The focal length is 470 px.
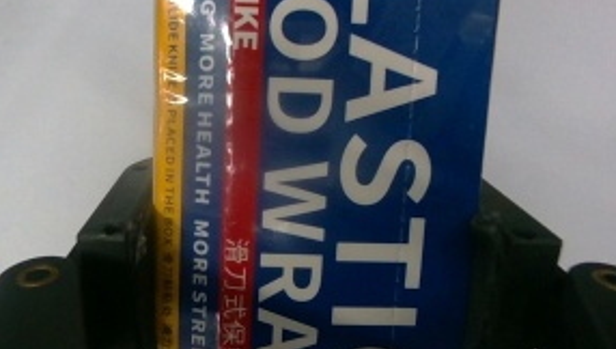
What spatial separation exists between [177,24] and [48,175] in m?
0.225

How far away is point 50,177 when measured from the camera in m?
0.246

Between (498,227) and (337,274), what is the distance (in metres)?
0.024

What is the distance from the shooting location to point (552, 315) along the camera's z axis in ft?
0.230

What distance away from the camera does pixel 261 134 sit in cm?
6.4

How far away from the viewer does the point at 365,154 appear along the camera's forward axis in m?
0.067

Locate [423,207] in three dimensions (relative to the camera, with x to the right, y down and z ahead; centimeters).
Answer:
(1.6, 0.5, 6.9)

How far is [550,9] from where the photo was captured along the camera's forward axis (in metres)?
0.295

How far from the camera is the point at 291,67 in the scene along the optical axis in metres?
0.064

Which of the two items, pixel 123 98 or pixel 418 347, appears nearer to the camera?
pixel 418 347

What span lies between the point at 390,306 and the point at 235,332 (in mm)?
23

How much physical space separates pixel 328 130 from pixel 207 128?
17mm

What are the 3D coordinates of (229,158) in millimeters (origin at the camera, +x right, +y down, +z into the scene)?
(-11, -2, 64)

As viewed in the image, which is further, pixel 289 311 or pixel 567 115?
pixel 567 115

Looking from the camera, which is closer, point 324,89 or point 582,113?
point 324,89

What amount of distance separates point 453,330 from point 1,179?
0.258m

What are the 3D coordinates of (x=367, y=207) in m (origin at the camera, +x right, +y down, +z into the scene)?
(0.008, 0.005, 0.068)

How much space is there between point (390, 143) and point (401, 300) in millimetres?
23

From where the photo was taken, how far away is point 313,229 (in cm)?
6.7

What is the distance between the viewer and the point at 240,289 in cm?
6.7

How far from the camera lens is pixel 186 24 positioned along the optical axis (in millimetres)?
61
